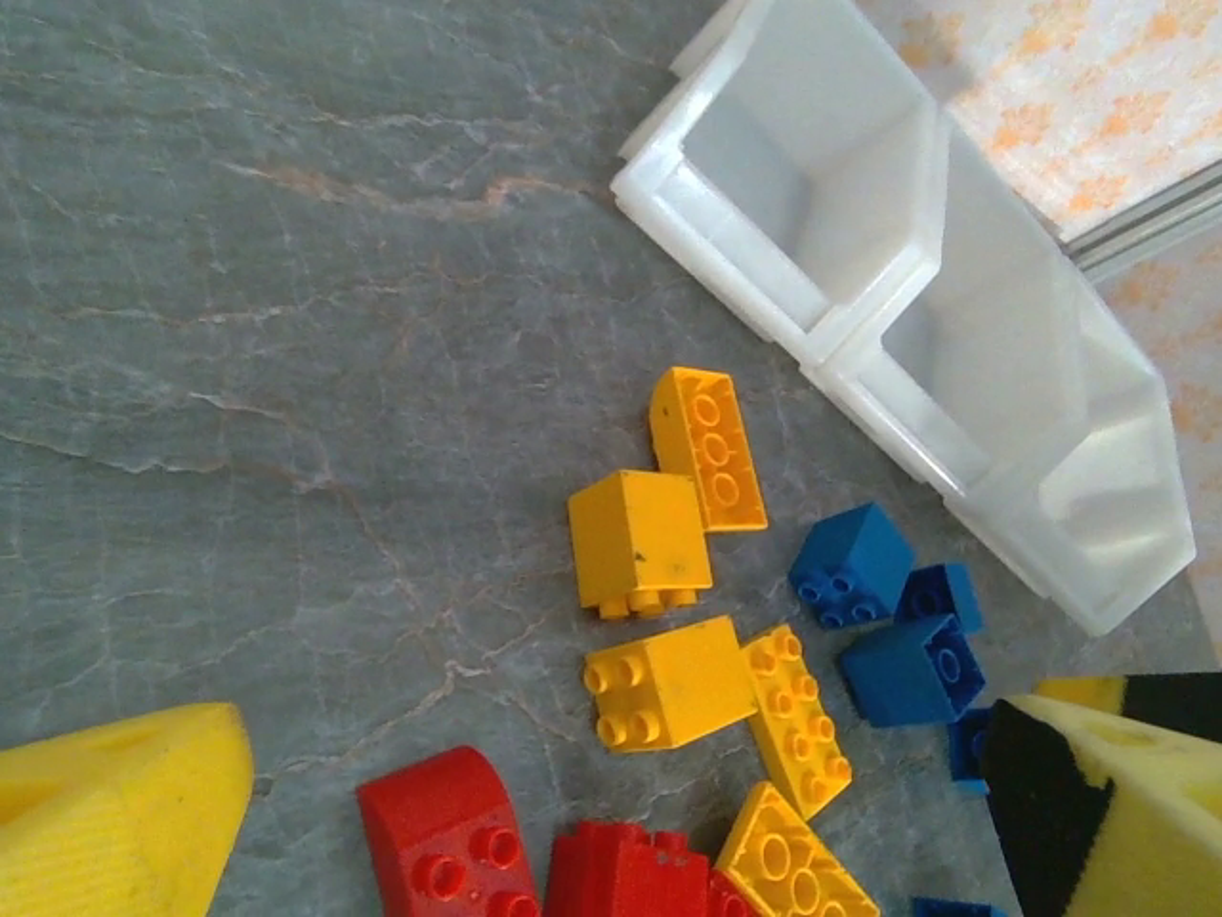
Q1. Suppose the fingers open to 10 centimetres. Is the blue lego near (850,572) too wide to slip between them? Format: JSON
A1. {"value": false}

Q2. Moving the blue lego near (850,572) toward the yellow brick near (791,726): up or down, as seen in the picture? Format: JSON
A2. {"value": "down"}

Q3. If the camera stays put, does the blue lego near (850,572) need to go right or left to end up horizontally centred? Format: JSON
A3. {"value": "left"}

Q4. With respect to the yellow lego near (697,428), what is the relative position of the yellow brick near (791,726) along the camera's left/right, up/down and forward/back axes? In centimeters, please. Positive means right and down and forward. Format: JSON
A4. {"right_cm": 3.3, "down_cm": 11.0, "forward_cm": -1.2}

